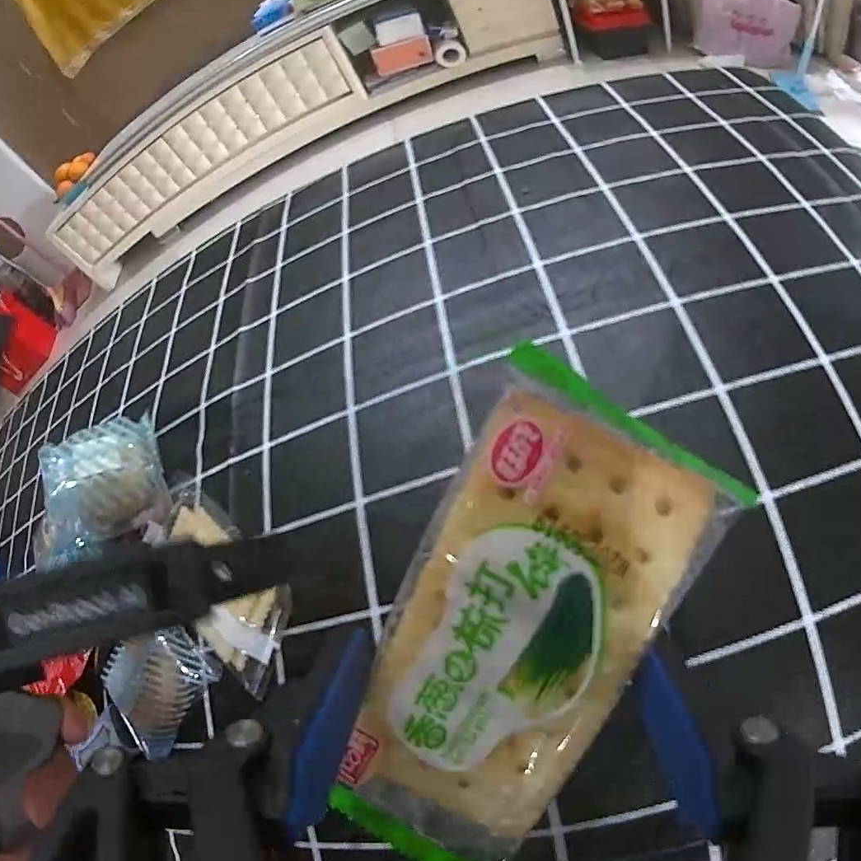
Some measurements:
Query: narrower than 4.2 inches, the cracker pack at pixel (x=573, y=526)? Return a boolean.
Result: True
Query: How much distance separates the camera from the cracker pack at pixel (x=573, y=526) (inches)? Roughly is fine.
Result: Roughly 4 inches.
